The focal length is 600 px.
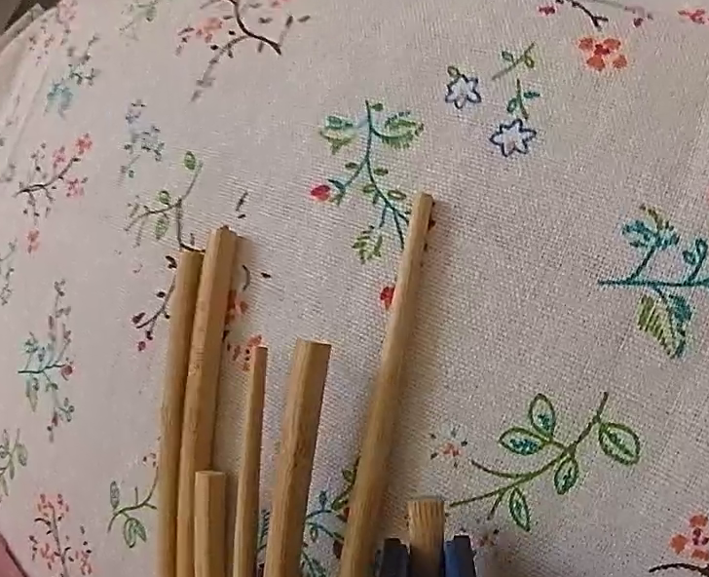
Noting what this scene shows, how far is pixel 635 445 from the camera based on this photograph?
0.106 meters

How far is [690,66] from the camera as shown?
0.370 ft

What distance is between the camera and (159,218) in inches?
7.33

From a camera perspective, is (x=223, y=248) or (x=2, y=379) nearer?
(x=223, y=248)

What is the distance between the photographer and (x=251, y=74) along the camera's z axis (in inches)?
6.97

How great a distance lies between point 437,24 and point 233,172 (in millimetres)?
70

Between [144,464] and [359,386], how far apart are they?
0.081m

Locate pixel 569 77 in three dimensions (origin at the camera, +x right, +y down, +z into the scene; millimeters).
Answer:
(47, -50, 126)

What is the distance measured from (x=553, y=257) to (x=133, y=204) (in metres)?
0.139

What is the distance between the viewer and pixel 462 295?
0.428 feet

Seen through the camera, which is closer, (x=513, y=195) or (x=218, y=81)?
(x=513, y=195)

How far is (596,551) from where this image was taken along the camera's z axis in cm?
10.5

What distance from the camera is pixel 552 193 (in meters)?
0.124

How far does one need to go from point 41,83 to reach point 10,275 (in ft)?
0.316

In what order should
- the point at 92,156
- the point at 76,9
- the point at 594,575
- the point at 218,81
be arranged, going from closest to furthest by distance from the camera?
the point at 594,575, the point at 218,81, the point at 92,156, the point at 76,9

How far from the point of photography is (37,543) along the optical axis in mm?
204

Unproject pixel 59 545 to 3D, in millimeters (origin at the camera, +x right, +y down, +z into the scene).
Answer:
(-116, 90, 194)

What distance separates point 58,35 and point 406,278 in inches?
9.59

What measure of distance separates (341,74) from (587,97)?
2.64 inches

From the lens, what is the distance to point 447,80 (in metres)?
0.142

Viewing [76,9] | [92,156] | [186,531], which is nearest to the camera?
[186,531]

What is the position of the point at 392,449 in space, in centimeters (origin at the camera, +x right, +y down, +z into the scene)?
(0.9, 3.6, 13.2)

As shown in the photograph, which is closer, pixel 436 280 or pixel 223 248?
pixel 436 280
